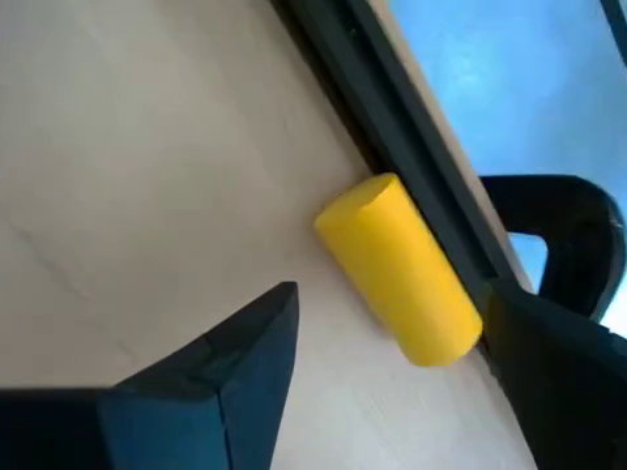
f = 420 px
How long is a straight line from the fingertips to the yellow cylinder at <376, 235>?
1. 6 centimetres
2. 3 centimetres
3. 13 centimetres
Answer: 2
